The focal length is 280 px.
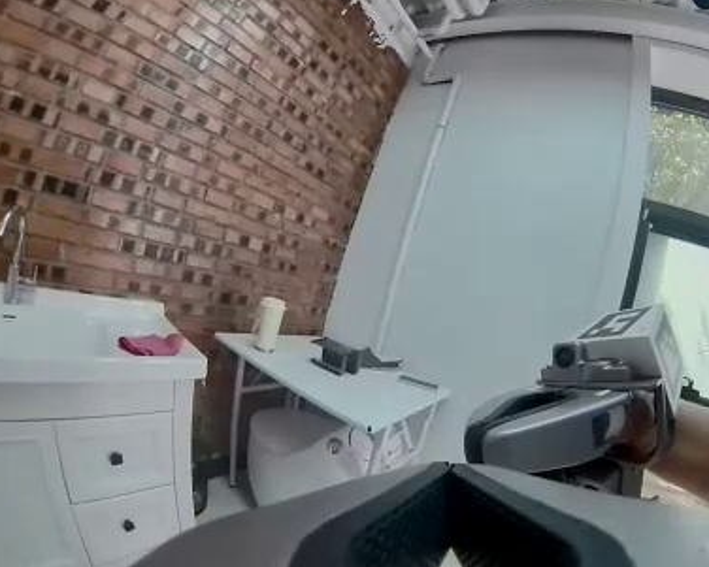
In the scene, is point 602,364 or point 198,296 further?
point 198,296

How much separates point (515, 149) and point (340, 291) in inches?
48.56

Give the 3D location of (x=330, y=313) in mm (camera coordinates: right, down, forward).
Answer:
(-144, 179, 1747)

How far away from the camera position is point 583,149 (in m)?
0.977

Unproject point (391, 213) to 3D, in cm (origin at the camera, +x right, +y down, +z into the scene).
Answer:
(19.7, -39.8, 161.2)

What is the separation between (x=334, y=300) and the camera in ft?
5.744

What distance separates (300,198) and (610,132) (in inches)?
60.50

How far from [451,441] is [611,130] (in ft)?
5.453

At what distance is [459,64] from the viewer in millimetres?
1554

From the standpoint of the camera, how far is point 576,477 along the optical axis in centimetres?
11.8

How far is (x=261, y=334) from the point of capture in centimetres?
110.7

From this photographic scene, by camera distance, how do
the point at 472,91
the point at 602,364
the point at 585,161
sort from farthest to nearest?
the point at 472,91 → the point at 585,161 → the point at 602,364

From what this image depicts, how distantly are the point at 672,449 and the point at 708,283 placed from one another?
5.451 ft

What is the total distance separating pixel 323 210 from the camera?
160.7cm

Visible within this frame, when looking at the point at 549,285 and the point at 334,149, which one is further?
the point at 334,149

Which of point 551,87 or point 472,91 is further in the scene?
point 472,91

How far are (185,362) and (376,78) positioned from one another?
178.6cm

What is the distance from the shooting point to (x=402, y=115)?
1.739 meters

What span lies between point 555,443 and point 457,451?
1219 mm

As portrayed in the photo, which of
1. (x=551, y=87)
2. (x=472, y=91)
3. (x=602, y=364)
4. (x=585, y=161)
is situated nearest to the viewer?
(x=602, y=364)

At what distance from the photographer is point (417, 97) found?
5.587 feet

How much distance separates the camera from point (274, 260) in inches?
57.17

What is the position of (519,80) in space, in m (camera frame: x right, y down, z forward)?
(0.827, -1.194, 1.262)
